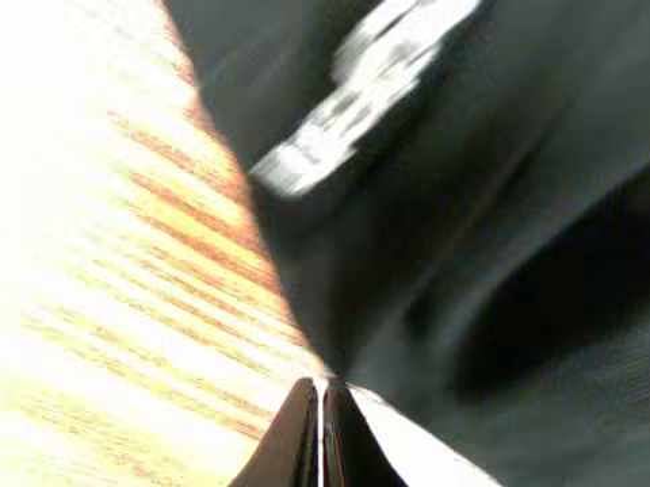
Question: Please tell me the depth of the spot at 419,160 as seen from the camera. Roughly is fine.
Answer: 10cm.

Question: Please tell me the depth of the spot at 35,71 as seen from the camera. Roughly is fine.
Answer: 9cm.

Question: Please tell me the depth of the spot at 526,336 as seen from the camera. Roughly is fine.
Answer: 12cm.

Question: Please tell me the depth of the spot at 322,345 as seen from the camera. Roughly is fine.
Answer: 12cm.

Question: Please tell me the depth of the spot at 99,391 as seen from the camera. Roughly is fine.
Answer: 12cm.

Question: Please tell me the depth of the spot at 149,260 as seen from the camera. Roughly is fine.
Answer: 10cm.

